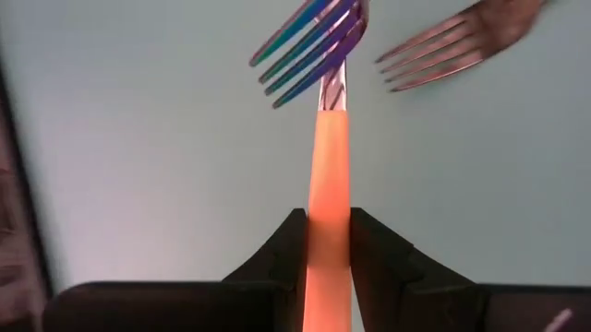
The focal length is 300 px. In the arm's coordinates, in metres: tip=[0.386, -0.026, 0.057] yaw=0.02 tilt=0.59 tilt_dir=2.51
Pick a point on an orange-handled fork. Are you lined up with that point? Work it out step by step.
Orange-handled fork: pixel (328, 184)
Spot straight below the gripper: (373, 201)
Error right in the picture ≈ 0.005 m, after correcting for the viewing angle (in raw pixels, the point is left of the landing spot)
Error up in the picture ≈ 0.014 m
Picture right, in the arm's axes = (cos(yaw), sin(yaw)) = (cos(0.02), sin(0.02)) = (1.000, 0.020)
Picture up, in the arm's axes = (-sin(yaw), cos(yaw)) = (-0.020, 1.000)
Move = error right × picture right + error up × picture up = 0.005 × (1.000, 0.020) + 0.014 × (-0.020, 1.000) = (0.005, 0.014) m
Goal = tip + move = (0.386, -0.026) + (0.005, 0.014) = (0.391, -0.012) m
Length of the move = √(0.005² + 0.014²) = 0.015 m
Lined up (within 0.02 m)? 0.015 < 0.02, so yes
